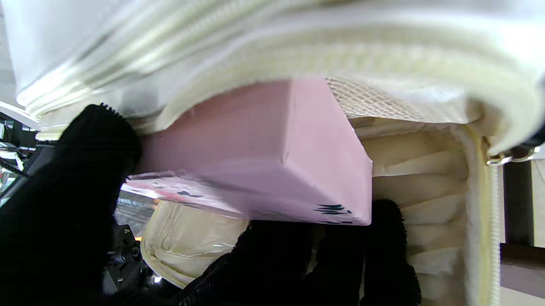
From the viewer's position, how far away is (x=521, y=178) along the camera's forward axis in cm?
15.8

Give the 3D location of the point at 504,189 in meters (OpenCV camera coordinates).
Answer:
(0.172, 0.020, 0.165)

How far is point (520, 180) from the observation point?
159 millimetres

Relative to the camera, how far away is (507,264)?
0.503 feet

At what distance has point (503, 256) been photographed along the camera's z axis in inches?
6.16

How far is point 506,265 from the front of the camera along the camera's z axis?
0.15m

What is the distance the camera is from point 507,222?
0.16 metres

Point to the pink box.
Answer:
(272, 169)

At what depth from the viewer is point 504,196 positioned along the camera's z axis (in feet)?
0.54

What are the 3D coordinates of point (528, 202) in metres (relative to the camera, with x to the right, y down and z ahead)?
(0.180, 0.027, 0.156)

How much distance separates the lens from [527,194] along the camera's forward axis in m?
0.16
